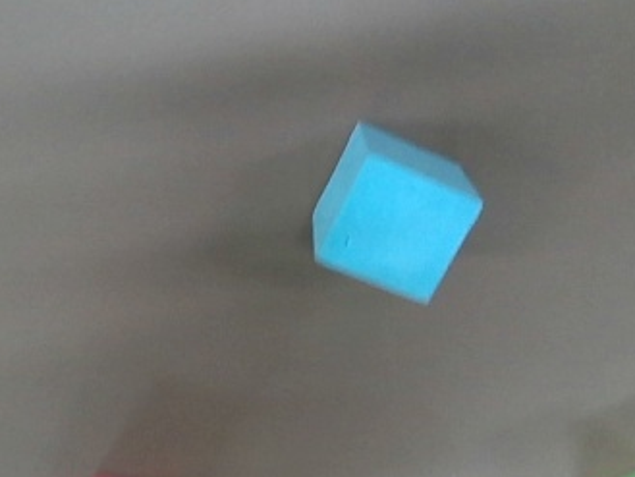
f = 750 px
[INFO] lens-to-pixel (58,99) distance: 0.389 meters
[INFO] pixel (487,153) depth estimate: 0.411 meters
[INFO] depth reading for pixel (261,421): 0.472 meters
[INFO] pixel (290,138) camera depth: 0.402 meters
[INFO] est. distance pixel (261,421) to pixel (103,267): 0.140 meters
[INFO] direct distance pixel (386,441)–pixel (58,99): 0.287 meters
